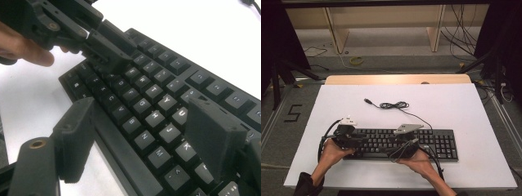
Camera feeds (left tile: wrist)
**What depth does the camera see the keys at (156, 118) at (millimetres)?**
157

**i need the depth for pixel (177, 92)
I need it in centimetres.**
16.7

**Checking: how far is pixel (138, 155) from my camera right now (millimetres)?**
145

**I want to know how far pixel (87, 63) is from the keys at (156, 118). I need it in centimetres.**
12.9

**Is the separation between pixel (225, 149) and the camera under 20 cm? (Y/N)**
Y

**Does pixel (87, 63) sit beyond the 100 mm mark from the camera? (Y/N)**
Y

